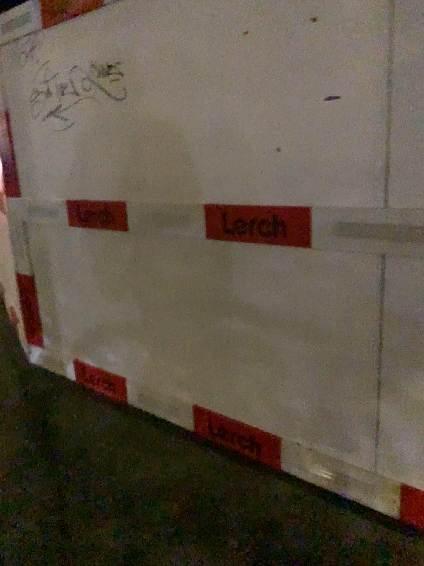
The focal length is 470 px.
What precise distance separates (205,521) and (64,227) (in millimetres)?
1717

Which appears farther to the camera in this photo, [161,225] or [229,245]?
[161,225]

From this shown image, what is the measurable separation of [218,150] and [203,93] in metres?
0.23

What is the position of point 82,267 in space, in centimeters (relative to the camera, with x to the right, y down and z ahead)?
(-74, -5, 269)

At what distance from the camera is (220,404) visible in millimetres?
2232

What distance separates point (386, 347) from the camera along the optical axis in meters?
1.64

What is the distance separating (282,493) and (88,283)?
4.96ft

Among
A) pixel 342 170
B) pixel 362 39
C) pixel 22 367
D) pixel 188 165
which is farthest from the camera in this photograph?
pixel 22 367

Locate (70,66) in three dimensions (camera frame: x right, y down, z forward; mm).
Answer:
(-702, -1051, 2367)

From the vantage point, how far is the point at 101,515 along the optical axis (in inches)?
72.6

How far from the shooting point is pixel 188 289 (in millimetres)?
2201

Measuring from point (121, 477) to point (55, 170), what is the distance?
1659 millimetres

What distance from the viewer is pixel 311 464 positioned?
194cm

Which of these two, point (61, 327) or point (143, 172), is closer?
point (143, 172)

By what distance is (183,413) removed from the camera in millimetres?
2389

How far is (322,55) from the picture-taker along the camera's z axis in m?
1.54

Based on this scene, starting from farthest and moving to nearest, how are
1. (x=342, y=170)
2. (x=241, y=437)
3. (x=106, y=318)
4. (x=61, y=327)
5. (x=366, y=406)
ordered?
(x=61, y=327), (x=106, y=318), (x=241, y=437), (x=366, y=406), (x=342, y=170)

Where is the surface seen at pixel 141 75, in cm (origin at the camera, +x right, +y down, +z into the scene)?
(-30, -88, 206)

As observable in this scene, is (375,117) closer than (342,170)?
Yes

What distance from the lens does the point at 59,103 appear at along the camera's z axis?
2500 millimetres

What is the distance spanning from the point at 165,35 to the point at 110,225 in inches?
37.1

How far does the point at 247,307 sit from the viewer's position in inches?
78.5

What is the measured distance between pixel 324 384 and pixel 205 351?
0.61m
